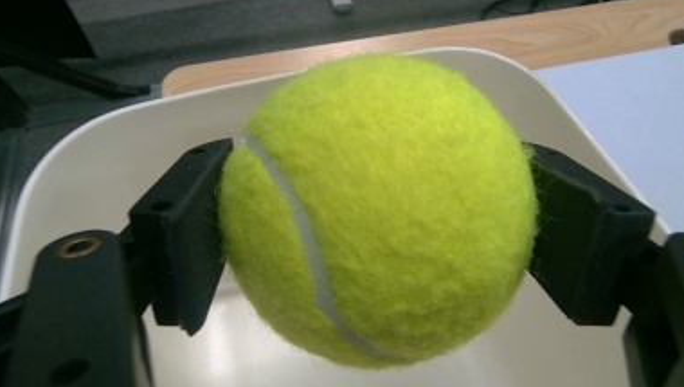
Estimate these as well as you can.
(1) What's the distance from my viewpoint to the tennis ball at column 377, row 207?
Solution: approx. 7.0 cm
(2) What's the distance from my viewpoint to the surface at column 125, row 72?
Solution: approx. 123.4 cm
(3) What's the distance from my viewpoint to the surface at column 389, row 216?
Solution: approx. 7.0 cm
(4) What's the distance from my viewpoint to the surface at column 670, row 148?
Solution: approx. 31.4 cm
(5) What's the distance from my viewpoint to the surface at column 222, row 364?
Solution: approx. 22.1 cm
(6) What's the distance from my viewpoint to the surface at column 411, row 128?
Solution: approx. 7.3 cm
